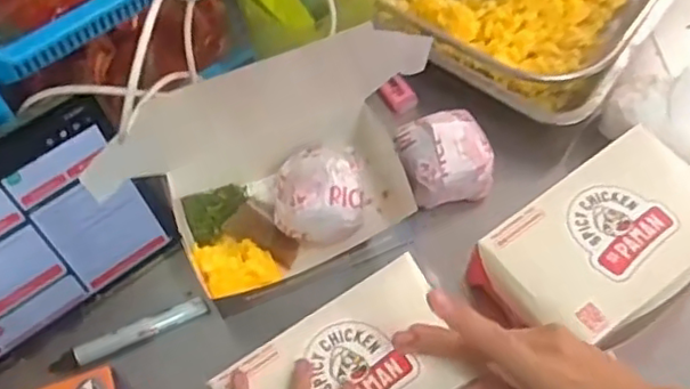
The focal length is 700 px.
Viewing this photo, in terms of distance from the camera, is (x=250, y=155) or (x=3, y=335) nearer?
(x=3, y=335)

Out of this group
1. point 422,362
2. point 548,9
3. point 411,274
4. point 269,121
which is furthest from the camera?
point 548,9

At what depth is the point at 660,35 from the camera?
0.690m

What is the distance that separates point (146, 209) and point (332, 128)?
171 millimetres

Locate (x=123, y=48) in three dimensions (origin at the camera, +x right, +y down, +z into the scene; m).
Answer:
(-0.211, -0.139, 0.670)

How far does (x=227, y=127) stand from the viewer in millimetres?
594

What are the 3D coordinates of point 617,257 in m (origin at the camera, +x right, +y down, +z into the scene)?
(0.195, 0.045, 0.502)

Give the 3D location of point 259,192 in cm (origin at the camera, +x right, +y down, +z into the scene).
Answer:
(-7.5, -0.2, 61.8)

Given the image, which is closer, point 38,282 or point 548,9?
point 38,282

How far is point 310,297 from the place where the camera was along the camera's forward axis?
601 mm

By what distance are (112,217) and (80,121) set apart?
9.3cm

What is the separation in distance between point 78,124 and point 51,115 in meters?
0.018

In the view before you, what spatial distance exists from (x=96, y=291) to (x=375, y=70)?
29.2 centimetres

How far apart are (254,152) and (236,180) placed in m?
0.030

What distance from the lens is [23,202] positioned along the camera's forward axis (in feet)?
1.660

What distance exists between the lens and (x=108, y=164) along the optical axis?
1.729ft

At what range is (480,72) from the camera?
2.069 feet

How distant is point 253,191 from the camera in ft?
2.029

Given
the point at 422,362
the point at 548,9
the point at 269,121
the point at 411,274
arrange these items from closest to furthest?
1. the point at 422,362
2. the point at 411,274
3. the point at 269,121
4. the point at 548,9

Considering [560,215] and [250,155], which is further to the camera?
[250,155]

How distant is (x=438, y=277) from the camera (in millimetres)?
591

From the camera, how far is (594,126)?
2.007 ft

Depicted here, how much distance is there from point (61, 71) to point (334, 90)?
0.258m
